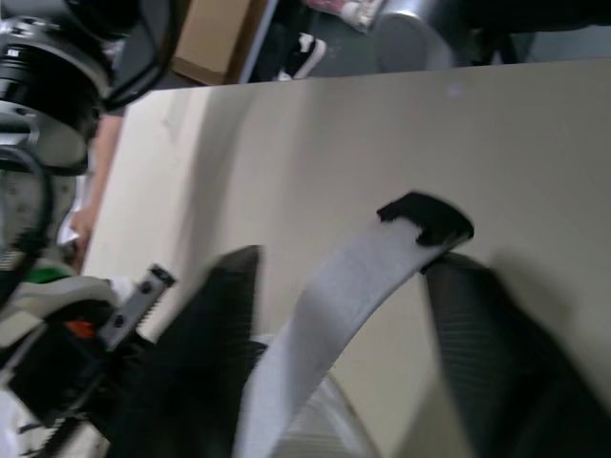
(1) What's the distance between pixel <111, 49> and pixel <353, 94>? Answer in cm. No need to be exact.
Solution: ~19 centimeters
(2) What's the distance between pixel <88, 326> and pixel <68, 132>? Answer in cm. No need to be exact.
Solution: ~12 centimeters
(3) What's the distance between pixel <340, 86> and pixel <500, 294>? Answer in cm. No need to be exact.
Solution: ~14 centimeters
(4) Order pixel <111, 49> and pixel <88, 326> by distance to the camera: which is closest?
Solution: Pixel <88, 326>
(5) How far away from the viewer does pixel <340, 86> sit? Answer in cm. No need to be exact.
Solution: ~19 centimeters
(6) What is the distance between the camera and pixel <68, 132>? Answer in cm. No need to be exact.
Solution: ~22 centimeters
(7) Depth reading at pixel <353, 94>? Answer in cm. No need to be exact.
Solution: ~18 centimeters
